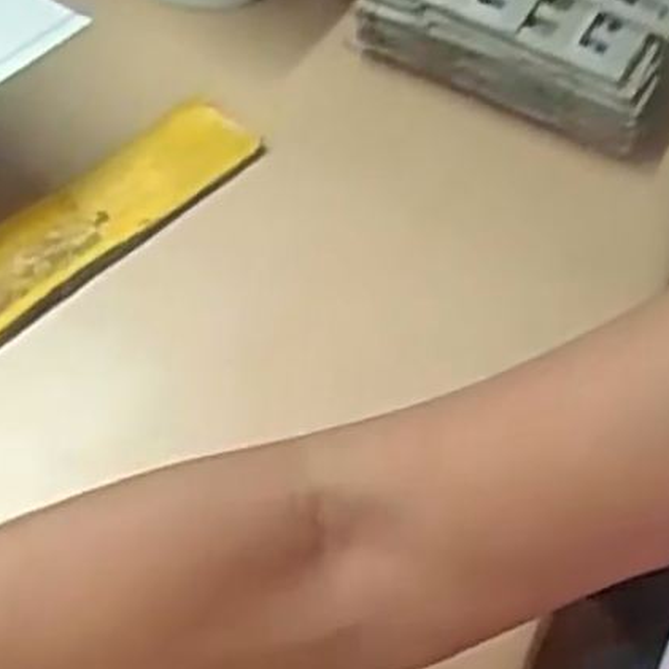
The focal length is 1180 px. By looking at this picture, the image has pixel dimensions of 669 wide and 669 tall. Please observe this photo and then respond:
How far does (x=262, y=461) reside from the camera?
1.075 feet

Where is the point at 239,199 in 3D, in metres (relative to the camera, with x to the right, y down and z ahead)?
(-0.045, -0.063, 0.556)

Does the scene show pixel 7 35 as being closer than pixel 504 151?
Yes

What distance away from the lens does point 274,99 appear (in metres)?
0.600

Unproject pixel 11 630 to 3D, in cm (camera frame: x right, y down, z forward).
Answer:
(-8.0, 7.4, 29.3)

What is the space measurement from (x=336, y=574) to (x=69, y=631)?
7.0 cm

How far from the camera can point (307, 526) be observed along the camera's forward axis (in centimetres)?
31.2

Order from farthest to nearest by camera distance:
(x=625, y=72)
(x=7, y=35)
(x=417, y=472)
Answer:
1. (x=625, y=72)
2. (x=7, y=35)
3. (x=417, y=472)

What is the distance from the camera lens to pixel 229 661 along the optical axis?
0.313 metres

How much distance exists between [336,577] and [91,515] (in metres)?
0.067

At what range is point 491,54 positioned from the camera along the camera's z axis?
610 millimetres

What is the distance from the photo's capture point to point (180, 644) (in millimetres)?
308

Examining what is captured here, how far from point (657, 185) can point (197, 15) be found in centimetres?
26.0

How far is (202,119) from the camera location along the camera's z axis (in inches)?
22.56

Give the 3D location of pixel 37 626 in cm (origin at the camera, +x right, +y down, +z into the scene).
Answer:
(-7.4, 7.3, 29.5)

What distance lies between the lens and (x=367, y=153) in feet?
1.939

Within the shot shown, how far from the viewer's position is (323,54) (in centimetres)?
64.0

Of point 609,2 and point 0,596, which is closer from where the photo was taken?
point 0,596

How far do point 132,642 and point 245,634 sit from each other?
30mm

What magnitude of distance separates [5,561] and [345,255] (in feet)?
0.981

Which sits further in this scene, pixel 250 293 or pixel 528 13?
pixel 528 13

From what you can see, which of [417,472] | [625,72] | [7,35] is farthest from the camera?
[625,72]

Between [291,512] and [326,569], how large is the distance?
18 millimetres
